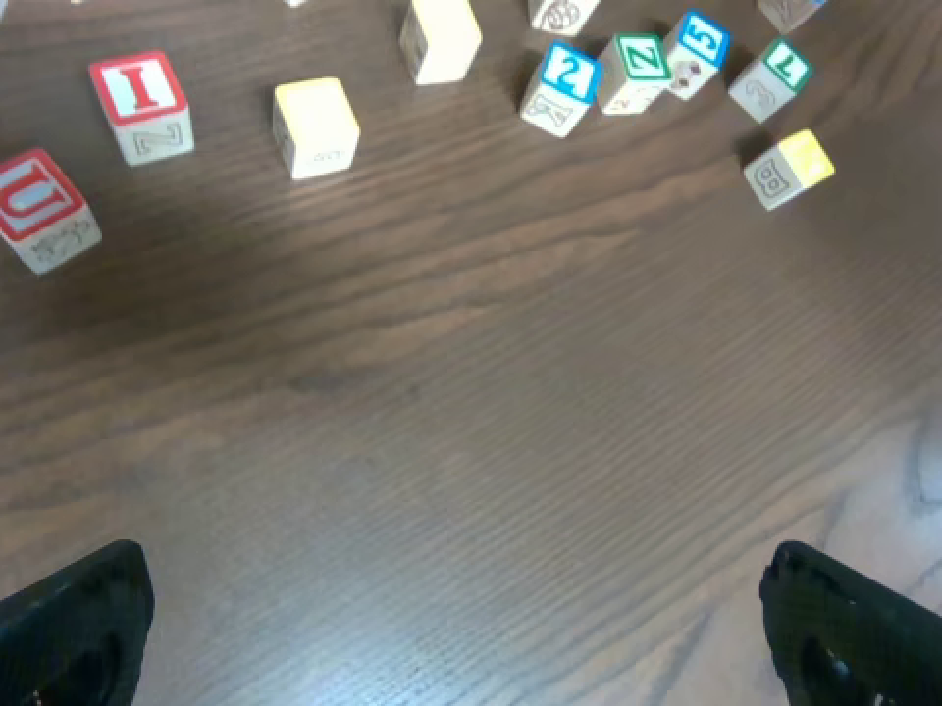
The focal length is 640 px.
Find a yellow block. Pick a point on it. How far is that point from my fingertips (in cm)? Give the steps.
Where the fingertips would meet: pixel (445, 579), depth: about 9.5 cm
Yellow block: pixel (807, 157), depth: about 36.4 cm
Forward = object depth - fingertip depth = 36.4 - 9.5 = 26.9 cm
Right of the fingertips: about 20.6 cm
Down from the fingertips: about -14.7 cm
Distance = sqrt(forward^2 + right^2 + down^2) = sqrt(26.9^2 + 20.6^2 + (-14.7)^2) = 36.9 cm
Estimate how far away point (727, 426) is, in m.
0.34
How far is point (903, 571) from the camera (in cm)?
34.8
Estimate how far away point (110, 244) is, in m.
0.27
